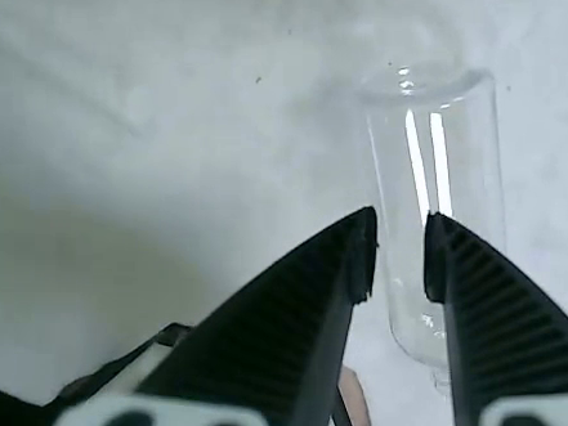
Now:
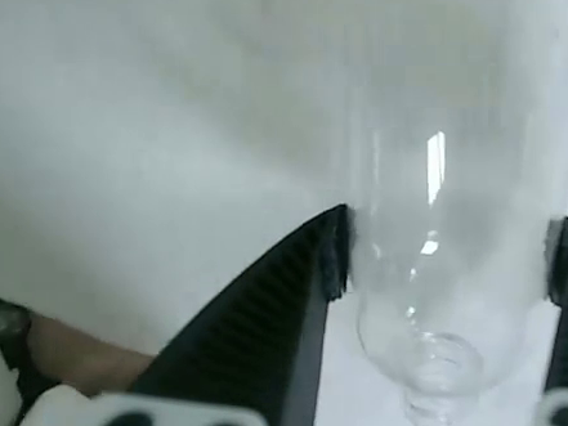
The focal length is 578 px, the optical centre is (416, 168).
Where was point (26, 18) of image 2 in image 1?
[163, 154]
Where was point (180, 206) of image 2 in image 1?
[276, 253]
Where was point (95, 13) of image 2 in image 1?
[206, 142]
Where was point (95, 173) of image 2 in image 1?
[219, 242]
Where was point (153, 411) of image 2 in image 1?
on the gripper
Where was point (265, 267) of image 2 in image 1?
on the gripper
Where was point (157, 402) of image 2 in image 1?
on the gripper
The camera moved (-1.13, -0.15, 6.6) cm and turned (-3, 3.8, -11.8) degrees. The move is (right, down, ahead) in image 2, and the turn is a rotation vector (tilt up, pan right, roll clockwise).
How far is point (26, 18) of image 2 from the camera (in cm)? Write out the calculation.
In image 1: (163, 154)
Lens distortion: small
With the camera's turn undone = (163, 154) rotated by (3, -3.8, 11.8) degrees = (127, 65)
Shift in x = 127 − 26 = 101 px
Pixels from centre = 127 − 416 = -289 px
Depth = (focal length × move right − pixels from centre × move ahead) ÷ shift = (578 × (-1.13) − (-289) × 6.6) ÷ 101 = (-653.14 − (-1907.4)) ÷ 101 = 1254.26 ÷ 101 = 12.4 cm
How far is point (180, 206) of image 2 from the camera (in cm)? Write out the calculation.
In image 1: (276, 253)
Lens distortion: small
With the camera's turn undone = (276, 253) rotated by (3, -3.8, 11.8) degrees = (224, 189)
Shift in x = 224 − 180 = 44 px
Pixels from centre = 224 − 416 = -192 px
Depth = (focal length × move right − pixels from centre × move ahead) ÷ shift = (578 × (-1.13) − (-192) × 6.6) ÷ 44 = (-653.14 − (-1267.2)) ÷ 44 = 614.06 ÷ 44 = 14.0 cm
